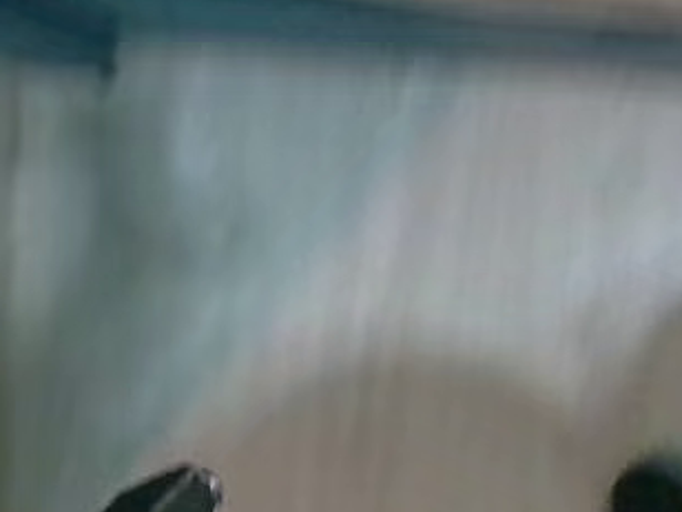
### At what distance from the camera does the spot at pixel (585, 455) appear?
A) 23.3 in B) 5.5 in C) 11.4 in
A

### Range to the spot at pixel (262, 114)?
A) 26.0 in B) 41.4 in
A

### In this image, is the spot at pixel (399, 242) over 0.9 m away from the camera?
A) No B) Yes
A

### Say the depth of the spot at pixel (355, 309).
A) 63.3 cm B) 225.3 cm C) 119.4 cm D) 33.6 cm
A

